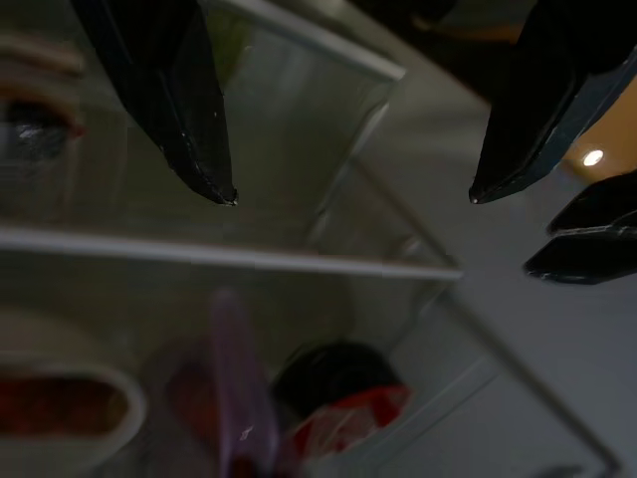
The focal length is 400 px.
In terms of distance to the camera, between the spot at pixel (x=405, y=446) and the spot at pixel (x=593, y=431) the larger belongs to the spot at pixel (x=405, y=446).
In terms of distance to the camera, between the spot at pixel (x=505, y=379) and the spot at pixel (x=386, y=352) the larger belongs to the spot at pixel (x=386, y=352).
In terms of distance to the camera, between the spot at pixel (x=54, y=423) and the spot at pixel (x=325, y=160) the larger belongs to the spot at pixel (x=325, y=160).
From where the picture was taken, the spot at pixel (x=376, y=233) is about 449 millimetres away.
